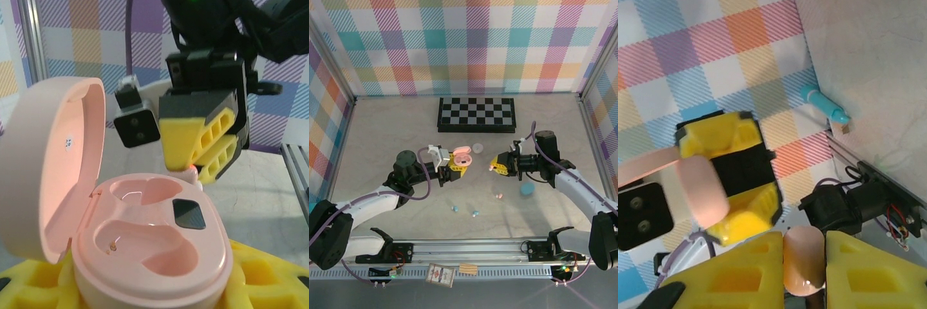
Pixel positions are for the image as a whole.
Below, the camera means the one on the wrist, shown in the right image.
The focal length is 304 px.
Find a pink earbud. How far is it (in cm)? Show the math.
Position in the image: (804, 261)
Opposite edges: (804, 226), (804, 296)
Apparent size = 296 - 226 = 70 px
True size ≈ 2.0 cm
Depth = focal length × true size / apparent size = 304 × 2.0 / 70 = 8.7 cm
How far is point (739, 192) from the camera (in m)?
0.217
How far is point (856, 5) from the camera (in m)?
0.417
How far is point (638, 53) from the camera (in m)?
0.684
